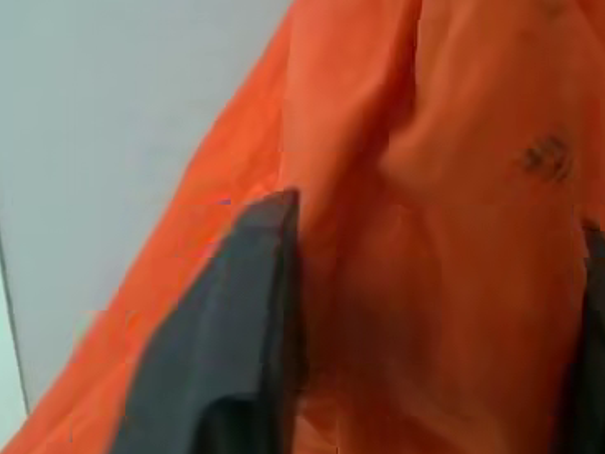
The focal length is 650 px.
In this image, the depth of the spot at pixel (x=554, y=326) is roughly 0.07 m.
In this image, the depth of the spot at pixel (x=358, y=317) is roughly 0.08 m.
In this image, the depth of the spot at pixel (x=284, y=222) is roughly 0.08 m.
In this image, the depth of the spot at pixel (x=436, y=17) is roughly 0.07 m.
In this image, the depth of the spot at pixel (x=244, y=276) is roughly 0.08 m.
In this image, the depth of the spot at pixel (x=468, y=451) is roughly 0.08 m.
